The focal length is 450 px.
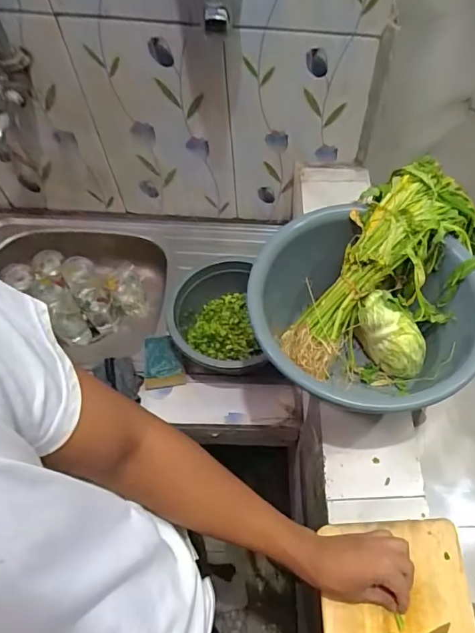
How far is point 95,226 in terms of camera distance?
107.6 cm

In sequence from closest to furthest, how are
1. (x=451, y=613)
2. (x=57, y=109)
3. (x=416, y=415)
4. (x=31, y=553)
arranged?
(x=31, y=553) < (x=451, y=613) < (x=416, y=415) < (x=57, y=109)

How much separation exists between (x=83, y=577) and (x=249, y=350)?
22.80 inches

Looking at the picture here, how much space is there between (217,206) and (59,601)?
888 mm

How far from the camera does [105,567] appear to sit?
301 mm

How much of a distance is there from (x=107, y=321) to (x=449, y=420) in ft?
2.612

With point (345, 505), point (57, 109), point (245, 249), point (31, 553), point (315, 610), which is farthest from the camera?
point (315, 610)

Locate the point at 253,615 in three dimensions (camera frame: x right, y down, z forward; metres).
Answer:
(0.046, 0.847, 1.157)

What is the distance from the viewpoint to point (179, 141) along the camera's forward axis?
936 millimetres

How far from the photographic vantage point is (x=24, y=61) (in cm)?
81.9

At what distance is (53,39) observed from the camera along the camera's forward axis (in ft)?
2.623

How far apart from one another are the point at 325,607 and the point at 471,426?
1.984 feet

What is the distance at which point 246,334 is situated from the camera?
0.846m

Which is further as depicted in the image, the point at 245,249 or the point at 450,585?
the point at 245,249

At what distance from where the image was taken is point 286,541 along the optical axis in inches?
17.44

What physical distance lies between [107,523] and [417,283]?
19.12 inches

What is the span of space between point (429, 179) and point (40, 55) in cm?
65.1

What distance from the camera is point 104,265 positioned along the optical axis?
109.7cm

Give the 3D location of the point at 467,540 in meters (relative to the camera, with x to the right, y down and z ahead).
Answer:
(0.464, 0.453, 0.788)

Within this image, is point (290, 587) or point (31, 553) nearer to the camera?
point (31, 553)

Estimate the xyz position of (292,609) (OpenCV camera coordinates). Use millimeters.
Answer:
(157, 832, 1146)

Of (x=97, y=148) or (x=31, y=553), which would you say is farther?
(x=97, y=148)

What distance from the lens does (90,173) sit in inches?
39.70
